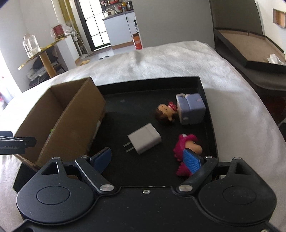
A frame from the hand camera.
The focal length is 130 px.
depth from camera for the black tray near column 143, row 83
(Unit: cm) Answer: The black tray near column 143, row 83 sits about 31.5 cm away.
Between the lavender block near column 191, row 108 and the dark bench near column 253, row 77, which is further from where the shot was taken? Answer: The dark bench is the farther one.
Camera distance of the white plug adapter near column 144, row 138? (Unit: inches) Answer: It's 8.3 in away.
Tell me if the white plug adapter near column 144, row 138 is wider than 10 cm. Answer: no
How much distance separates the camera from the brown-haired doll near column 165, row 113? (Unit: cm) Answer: Maybe 22.8 cm.
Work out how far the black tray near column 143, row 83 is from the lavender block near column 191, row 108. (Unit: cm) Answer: About 15.2 cm apart.
